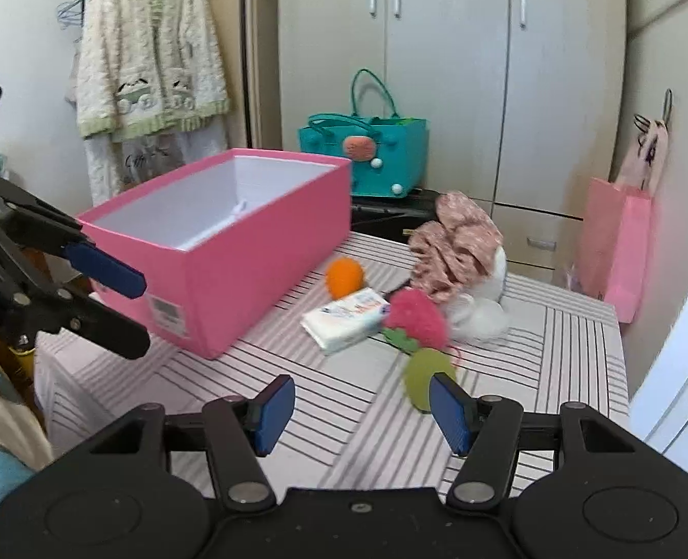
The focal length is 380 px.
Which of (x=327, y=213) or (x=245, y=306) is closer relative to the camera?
(x=245, y=306)

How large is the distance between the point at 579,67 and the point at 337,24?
0.716 metres

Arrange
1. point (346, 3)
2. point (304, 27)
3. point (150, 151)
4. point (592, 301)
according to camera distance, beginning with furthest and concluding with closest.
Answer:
point (150, 151) > point (304, 27) > point (346, 3) > point (592, 301)

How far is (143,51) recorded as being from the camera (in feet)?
3.062

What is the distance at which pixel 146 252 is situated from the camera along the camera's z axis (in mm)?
279

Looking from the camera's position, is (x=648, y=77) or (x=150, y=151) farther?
(x=150, y=151)

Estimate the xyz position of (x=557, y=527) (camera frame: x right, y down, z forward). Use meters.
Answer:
(0.031, 0.036, 0.040)

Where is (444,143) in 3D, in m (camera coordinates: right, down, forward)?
(0.292, -0.406, 1.053)

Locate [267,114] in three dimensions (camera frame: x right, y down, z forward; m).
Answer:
(-0.297, -0.632, 1.351)

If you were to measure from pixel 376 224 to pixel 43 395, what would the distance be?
2.851ft

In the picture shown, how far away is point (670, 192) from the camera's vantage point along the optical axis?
19.78 inches

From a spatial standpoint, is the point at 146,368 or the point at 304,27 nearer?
the point at 146,368

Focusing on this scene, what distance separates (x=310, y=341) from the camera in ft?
1.135

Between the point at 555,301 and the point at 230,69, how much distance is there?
1.344 meters

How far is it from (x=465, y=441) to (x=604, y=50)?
116.5 cm

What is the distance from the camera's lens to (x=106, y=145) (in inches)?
39.54

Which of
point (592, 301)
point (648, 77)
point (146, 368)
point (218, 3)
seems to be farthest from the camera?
point (218, 3)

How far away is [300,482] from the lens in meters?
0.223

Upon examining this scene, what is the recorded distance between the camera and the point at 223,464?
0.064 metres

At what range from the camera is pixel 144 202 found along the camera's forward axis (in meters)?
0.426

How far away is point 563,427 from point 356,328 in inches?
10.45

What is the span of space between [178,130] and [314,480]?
1.285 metres

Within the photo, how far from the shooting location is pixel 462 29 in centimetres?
86.2
